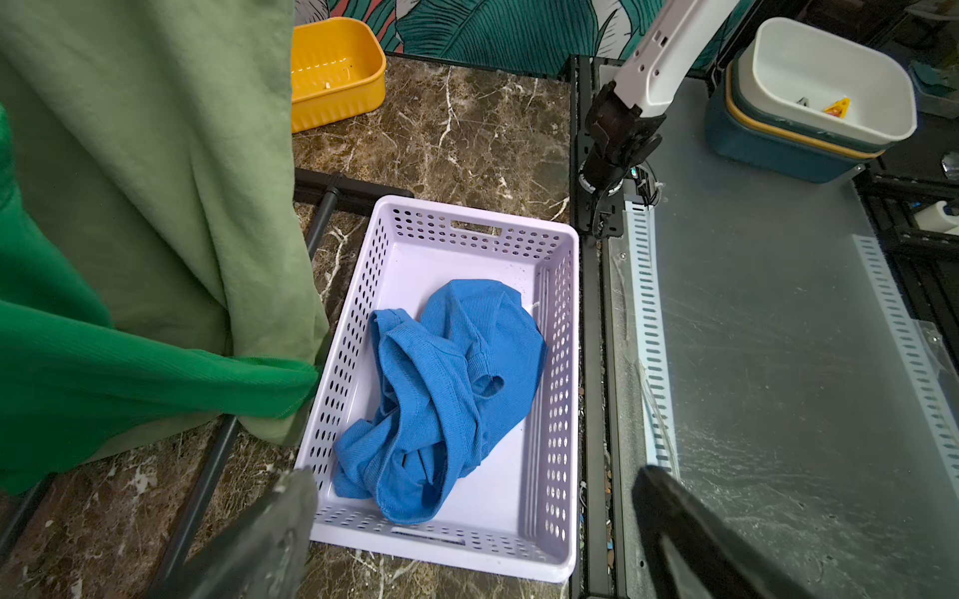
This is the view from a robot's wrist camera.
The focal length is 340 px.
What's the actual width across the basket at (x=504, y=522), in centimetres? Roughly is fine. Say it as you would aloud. Twenty-six centimetres
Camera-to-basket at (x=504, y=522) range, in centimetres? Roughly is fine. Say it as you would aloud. Thirty-six centimetres
